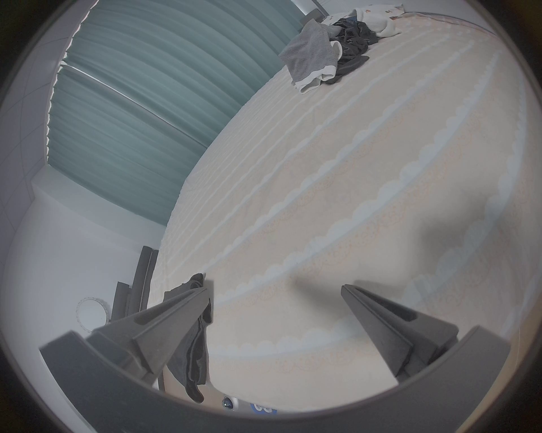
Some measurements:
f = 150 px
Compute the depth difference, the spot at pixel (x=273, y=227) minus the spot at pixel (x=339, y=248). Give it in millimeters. From the viewpoint, the spot at pixel (x=273, y=227) is farther than the spot at pixel (x=339, y=248) by approximately 67mm.
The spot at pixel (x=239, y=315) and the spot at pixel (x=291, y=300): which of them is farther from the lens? For the spot at pixel (x=239, y=315) versus the spot at pixel (x=291, y=300), the deeper object is the spot at pixel (x=239, y=315).
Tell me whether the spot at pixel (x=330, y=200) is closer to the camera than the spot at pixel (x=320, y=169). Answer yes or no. yes
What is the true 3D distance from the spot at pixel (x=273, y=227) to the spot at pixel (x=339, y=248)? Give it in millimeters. Between the spot at pixel (x=273, y=227) and the spot at pixel (x=339, y=248), the distance is 88mm.
